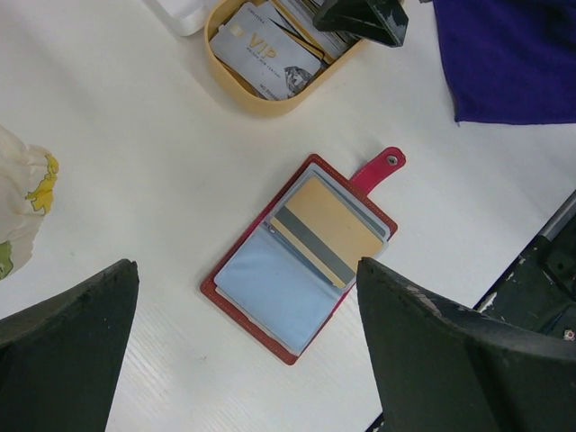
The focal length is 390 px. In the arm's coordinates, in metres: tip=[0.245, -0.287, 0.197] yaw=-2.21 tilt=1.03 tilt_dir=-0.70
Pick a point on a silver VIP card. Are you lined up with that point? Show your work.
Silver VIP card: pixel (251, 44)
Going straight down, the gripper lands at: (226, 271)
Gap right in the image ≈ 0.019 m
Gap up in the image ≈ 0.190 m
Image right, in the arm's axes = (cos(yaw), sin(yaw)) = (cos(-2.21), sin(-2.21)) = (-0.597, -0.803)
Image up, in the arm's axes = (-sin(yaw), cos(yaw)) = (0.803, -0.597)
Move = gap right · image right + gap up · image up = 0.019 · (-0.597, -0.803) + 0.190 · (0.803, -0.597) = (0.141, -0.129) m
Goal = tip + move = (0.245, -0.287) + (0.141, -0.129) = (0.386, -0.416) m
Distance to move = √(0.141² + (-0.129)²) = 0.191 m
Lined up (within 0.02 m)? 0.191 ≥ 0.02, so no
